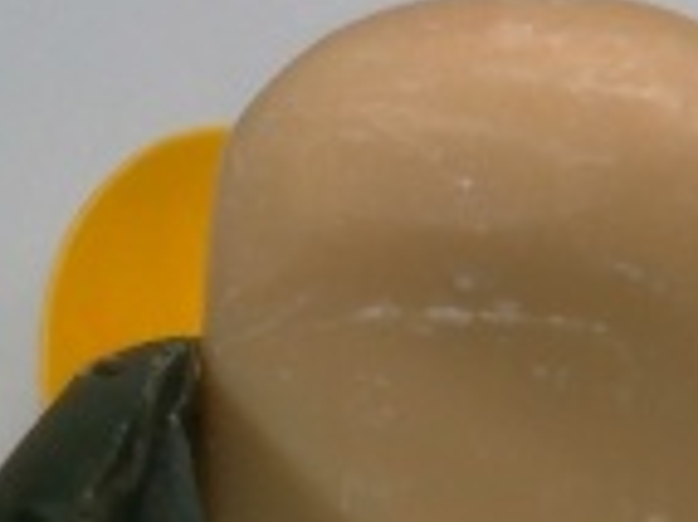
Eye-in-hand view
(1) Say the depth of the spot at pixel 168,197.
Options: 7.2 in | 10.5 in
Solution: 7.2 in
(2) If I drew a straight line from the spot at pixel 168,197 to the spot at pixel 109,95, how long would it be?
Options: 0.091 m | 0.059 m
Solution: 0.091 m
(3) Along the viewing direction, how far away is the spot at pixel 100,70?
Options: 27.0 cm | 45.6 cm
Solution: 27.0 cm
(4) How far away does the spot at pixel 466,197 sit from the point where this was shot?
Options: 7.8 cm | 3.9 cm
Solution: 7.8 cm
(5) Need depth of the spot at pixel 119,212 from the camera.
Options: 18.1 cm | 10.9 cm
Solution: 18.1 cm
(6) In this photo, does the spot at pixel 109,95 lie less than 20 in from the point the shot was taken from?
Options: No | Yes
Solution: Yes
